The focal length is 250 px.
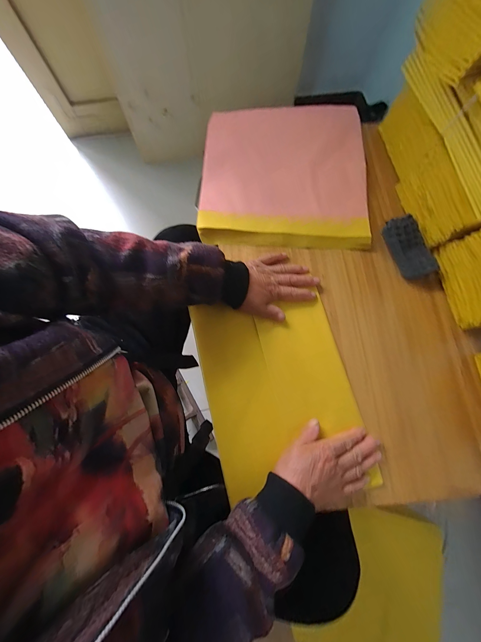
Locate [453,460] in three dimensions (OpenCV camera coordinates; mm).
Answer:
(296, 194, 346)

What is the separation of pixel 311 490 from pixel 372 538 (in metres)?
0.735

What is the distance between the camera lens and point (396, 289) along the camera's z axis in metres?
0.416

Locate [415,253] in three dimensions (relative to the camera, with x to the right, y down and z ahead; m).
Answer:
(0.292, -0.113, 0.414)

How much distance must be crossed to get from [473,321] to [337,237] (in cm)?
23.9

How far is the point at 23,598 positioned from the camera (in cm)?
13.8

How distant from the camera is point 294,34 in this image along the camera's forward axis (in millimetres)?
786

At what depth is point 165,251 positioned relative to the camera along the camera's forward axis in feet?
1.010

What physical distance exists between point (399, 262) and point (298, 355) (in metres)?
0.238

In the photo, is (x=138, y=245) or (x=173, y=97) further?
(x=173, y=97)

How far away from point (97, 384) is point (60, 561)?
120 millimetres

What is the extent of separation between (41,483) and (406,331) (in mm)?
479

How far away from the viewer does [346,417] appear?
358 mm

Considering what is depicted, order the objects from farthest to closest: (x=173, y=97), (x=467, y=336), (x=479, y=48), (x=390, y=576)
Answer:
1. (x=173, y=97)
2. (x=390, y=576)
3. (x=467, y=336)
4. (x=479, y=48)

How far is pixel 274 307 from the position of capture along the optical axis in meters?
0.386

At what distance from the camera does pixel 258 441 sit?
0.353 meters

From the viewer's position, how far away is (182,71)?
771 mm

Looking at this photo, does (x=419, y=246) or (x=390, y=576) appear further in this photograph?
(x=390, y=576)

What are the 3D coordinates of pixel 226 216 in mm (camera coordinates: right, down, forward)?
(-23, -180, 426)

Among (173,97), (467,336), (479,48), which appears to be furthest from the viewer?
(173,97)

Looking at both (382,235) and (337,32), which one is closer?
(382,235)

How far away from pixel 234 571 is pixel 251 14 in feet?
4.007

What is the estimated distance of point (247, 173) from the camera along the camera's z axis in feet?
1.502
